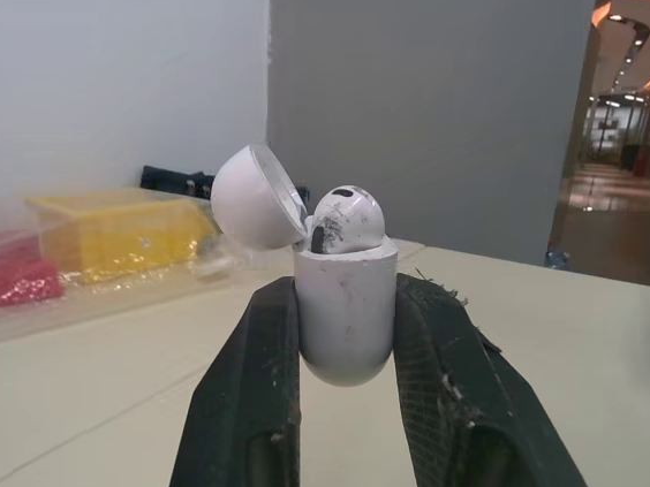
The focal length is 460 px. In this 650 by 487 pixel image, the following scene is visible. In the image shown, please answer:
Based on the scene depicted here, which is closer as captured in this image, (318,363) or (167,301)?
(318,363)

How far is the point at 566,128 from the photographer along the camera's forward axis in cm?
78.4

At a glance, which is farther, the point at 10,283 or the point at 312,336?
the point at 10,283

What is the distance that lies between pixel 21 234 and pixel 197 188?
0.258 meters

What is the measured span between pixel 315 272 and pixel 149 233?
0.466 m

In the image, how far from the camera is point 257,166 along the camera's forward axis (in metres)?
0.080

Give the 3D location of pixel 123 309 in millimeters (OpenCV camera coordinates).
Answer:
(-176, 58, 385)

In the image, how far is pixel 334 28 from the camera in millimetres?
823

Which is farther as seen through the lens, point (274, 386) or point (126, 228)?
point (126, 228)

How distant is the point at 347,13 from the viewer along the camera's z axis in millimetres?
808

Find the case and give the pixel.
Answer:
[346, 310]

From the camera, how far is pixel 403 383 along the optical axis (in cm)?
8.0

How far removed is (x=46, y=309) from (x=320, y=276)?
37.8 cm

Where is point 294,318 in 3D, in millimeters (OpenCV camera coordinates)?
(-6, 13, 80)

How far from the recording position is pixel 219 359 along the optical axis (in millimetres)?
71

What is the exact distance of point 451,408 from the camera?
0.061 metres

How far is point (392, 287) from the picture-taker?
84mm
